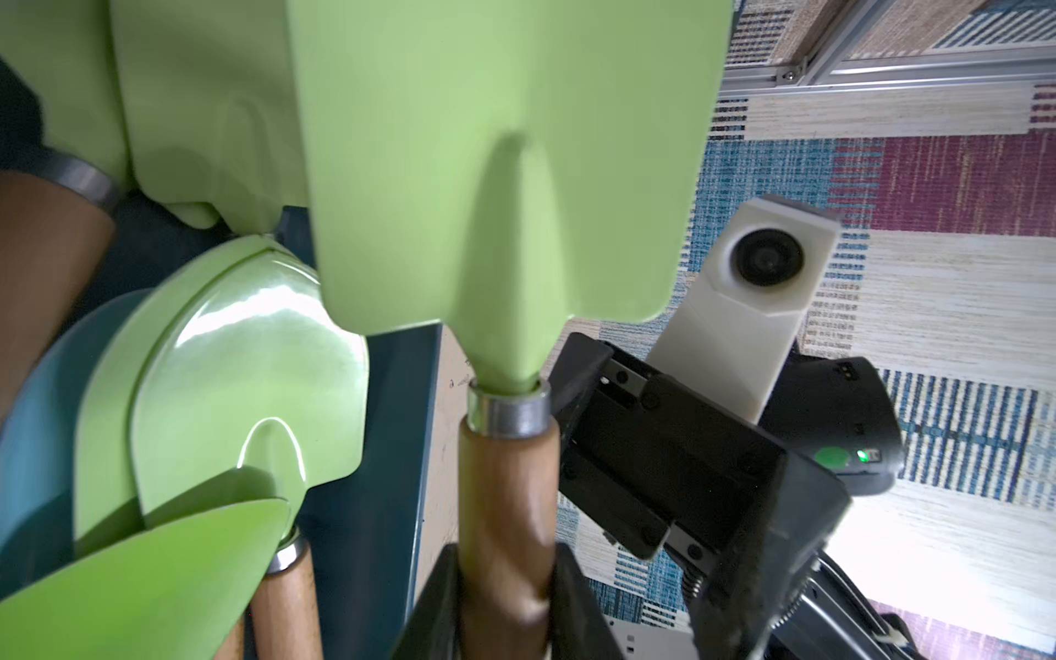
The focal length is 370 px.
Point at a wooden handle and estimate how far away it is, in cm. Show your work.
Location: (507, 471)
Edge pixels: (459, 538), (554, 539)
Apparent size = sqrt((554 - 459)^2 + (539 - 538)^2) = 95 px
True size: about 2.0 cm
Distance from the camera = focal length * true size / apparent size = 370 * 2.0 / 95 = 7.8 cm
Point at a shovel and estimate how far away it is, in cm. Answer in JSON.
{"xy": [504, 129], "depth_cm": 5.6}
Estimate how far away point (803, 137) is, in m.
0.597
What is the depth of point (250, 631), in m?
0.152
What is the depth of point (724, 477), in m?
0.147
